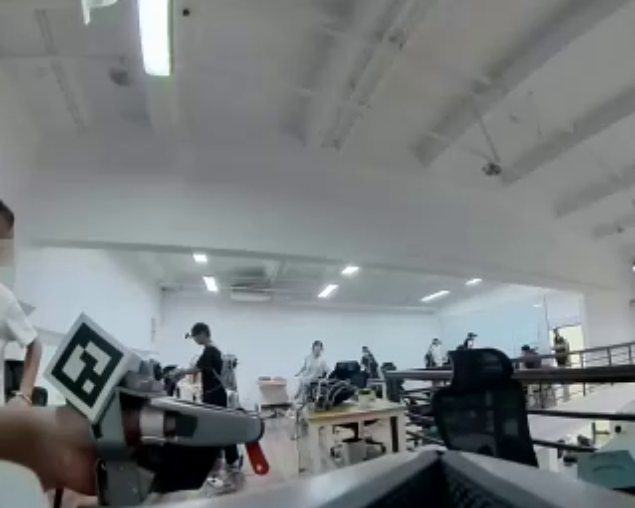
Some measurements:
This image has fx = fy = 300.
Checking the spot at <476, 160> against the box near <614, 475>, the farther from the camera turns out to be the spot at <476, 160>.
The range offset of the spot at <331, 180> beyond the spot at <550, 48> is 5 ft.
Between the spot at <365, 134> and the spot at <245, 56>, the more distant from the lens is the spot at <365, 134>.
The spot at <628, 367> sits 2 ft from the camera.
